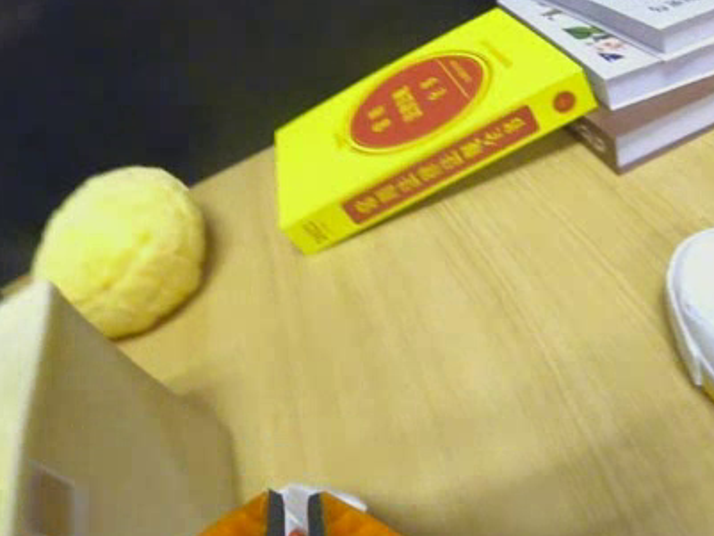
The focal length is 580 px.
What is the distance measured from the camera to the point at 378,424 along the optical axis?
31.8 centimetres

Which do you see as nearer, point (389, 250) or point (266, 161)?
point (389, 250)

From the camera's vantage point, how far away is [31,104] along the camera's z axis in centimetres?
62.0

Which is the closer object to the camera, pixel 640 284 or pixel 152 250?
pixel 640 284

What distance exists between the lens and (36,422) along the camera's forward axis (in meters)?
0.182

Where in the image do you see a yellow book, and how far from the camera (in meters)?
[428,127], 0.413 meters

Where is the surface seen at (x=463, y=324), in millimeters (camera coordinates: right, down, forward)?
(65, 39, 346)

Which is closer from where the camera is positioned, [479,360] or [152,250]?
[479,360]

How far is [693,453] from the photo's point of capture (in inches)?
8.92

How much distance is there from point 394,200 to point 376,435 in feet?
0.651

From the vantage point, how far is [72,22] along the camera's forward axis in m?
0.558

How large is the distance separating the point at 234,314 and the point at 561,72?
12.49 inches

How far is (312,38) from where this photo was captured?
0.611m

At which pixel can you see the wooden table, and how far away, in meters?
(486,378), 0.312 meters

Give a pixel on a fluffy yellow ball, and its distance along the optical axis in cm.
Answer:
[125, 250], 41.8 cm

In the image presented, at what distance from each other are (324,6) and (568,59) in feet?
1.053

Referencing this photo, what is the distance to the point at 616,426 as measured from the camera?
0.257 metres

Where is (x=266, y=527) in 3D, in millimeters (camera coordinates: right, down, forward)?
(-19, 69, 121)

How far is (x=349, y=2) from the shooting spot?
0.587m

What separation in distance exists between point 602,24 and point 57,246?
479 mm
